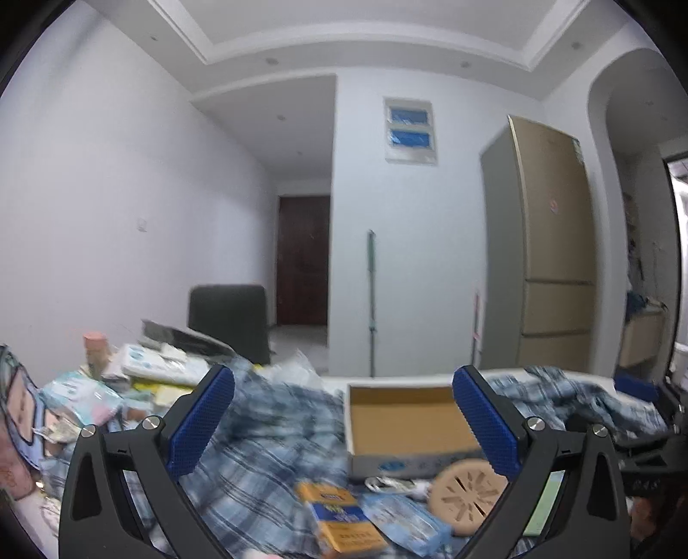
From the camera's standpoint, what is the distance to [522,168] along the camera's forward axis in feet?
3.04

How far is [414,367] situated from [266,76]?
234.2 cm

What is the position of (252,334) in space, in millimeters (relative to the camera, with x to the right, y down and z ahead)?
(-393, 191, 1078)

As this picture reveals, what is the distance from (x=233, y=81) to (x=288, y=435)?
2.34 meters

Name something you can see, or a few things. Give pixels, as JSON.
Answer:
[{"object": "blue packet", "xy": [404, 518]}, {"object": "yellow carton", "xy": [340, 520]}]

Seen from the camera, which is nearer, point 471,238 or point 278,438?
point 278,438

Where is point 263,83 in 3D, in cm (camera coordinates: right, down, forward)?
(-62.2, -160.0, 151.1)

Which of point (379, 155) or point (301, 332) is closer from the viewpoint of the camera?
point (379, 155)

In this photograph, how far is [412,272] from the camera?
58.86 inches

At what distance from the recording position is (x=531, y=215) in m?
0.94

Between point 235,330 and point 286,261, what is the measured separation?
10.997ft

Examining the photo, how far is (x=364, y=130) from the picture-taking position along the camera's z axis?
1460 mm

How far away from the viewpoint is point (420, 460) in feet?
0.77

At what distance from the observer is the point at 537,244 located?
3.096 feet

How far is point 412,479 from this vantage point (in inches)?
9.41

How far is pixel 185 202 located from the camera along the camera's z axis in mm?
1832

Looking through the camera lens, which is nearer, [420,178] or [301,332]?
[420,178]

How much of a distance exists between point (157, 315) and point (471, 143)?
250.0cm
